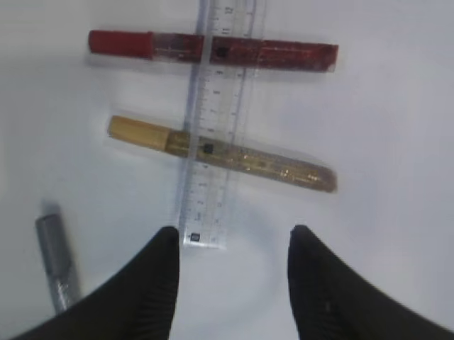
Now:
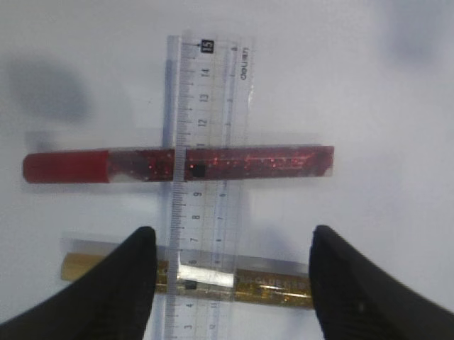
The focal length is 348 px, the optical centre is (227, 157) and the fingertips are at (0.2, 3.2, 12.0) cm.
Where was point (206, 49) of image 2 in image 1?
out of view
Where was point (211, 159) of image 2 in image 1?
[233, 43]
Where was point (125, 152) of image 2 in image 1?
[165, 34]
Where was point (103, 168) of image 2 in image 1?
[147, 46]
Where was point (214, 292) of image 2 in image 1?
[226, 159]
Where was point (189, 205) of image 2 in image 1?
[212, 81]
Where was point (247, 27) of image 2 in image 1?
out of view
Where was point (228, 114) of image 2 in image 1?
[250, 4]
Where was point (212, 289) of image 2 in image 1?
[224, 155]
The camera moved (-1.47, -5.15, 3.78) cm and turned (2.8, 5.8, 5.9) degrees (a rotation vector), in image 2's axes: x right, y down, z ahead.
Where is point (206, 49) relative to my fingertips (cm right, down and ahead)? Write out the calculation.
Same point in image 1: out of view, so can't triangulate
Depth by eye ≈ 14.5 cm
Right of the camera = (x - centre x) × depth / focal length = (206 - 227) × 14.5 / 348 = -0.9 cm
Down from the camera = (y - centre y) × depth / focal length = (49 - 157) × 14.5 / 348 = -4.5 cm
Offset = (right, down, depth) - fingertips = (-0.9, -4.5, 14.5) - (0.2, 3.2, 12.0) = (-1.1, -7.7, 2.5) cm
Would closing now pinch that exact spot? no
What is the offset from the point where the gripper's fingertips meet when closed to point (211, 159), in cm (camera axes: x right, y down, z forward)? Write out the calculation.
Same point in image 1: (233, 43)
Lens distortion: small
Corrected for the turn = (233, 43) rotated by (-2.8, -5.8, -5.9) degrees = (187, 63)
Parallax in y = 63 - 159 = -96 px
Pixels from centre = 63 - 157 = -94 px
Depth = (focal length × move down - pixels from centre × move ahead) / parallax = (348 × (-5.15) - (-94) × 3.78) / (-96) = (-1792.2 - (-355.32)) / (-96) = -1436.88 / (-96) = 15.0 cm
Right of the camera = (x - centre x) × depth / focal length = (211 - 227) × 15.0 / 348 = -0.7 cm
Down from the camera = (y - centre y) × depth / focal length = (159 - 157) × 15.0 / 348 = 0.1 cm
Offset = (right, down, depth) - fingertips = (-0.7, 0.1, 15.0) - (0.2, 3.2, 12.0) = (-0.9, -3.1, 3.0) cm
Would closing now pinch that exact spot? no
